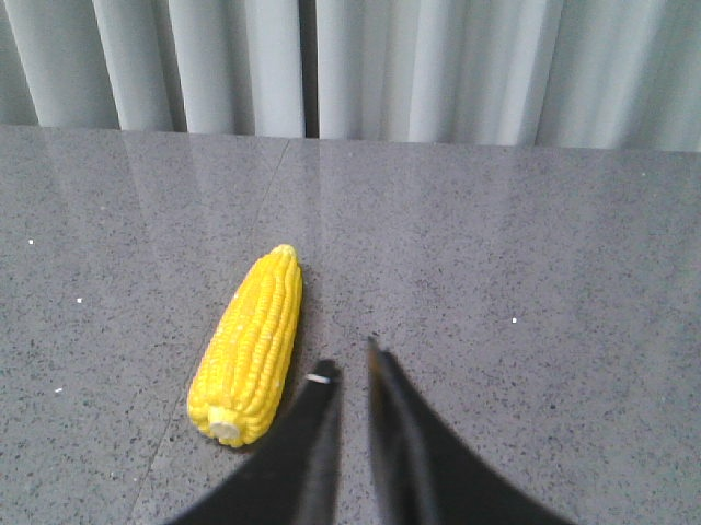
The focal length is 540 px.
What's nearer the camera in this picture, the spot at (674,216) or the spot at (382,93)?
spot at (674,216)
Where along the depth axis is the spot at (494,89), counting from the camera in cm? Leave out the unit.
65.9
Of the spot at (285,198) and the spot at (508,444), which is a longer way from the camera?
spot at (285,198)
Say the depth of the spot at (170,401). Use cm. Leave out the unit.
34.4
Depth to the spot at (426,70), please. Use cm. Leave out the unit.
64.1
